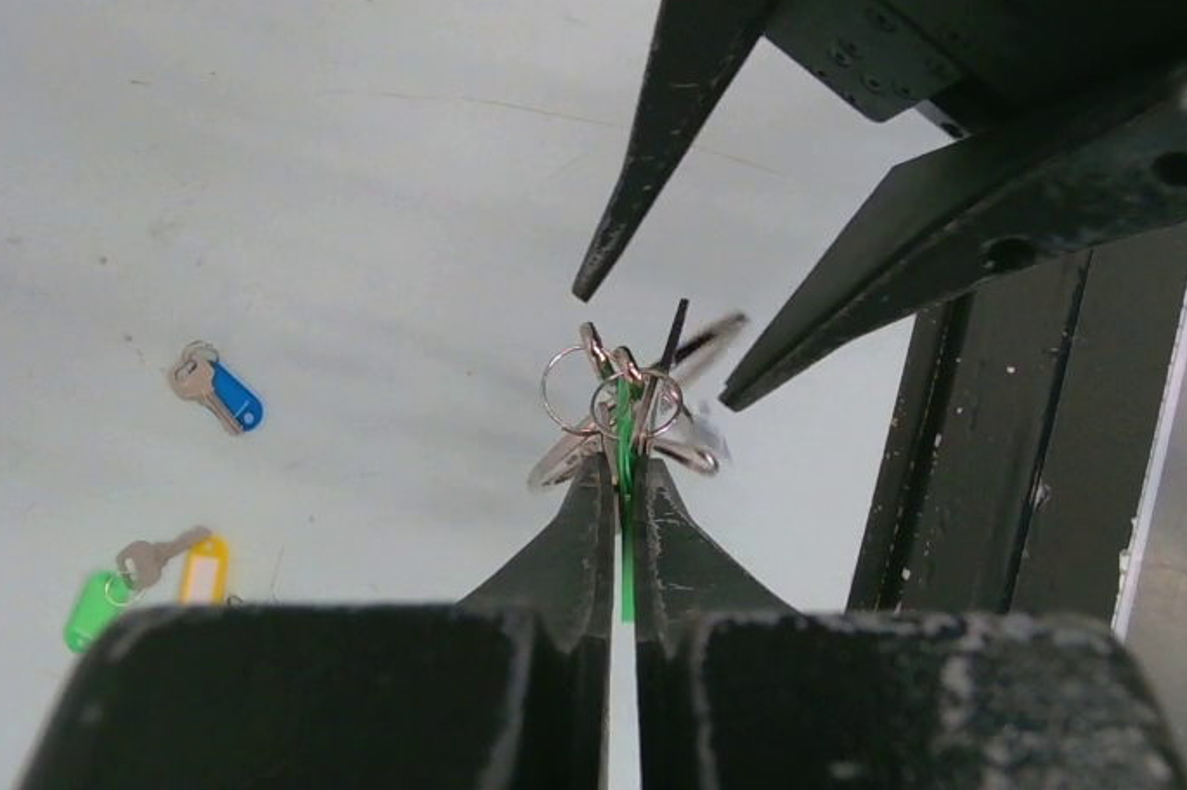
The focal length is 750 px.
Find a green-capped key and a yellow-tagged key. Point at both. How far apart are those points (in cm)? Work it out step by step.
Green-capped key: pixel (108, 593), depth ≈ 40.1 cm
Yellow-tagged key: pixel (205, 576), depth ≈ 40.2 cm
Gap in the image plane ≈ 5.3 cm
Depth gap = 40.2 - 40.1 = 0.1 cm
Straight-line distance = sqrt(gap in the image plane^2 + depth gap^2) = sqrt(5.3^2 + 0.1^2) = 5.3 cm
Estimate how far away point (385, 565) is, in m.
0.410
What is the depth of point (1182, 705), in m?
0.411
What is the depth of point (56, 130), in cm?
42.1
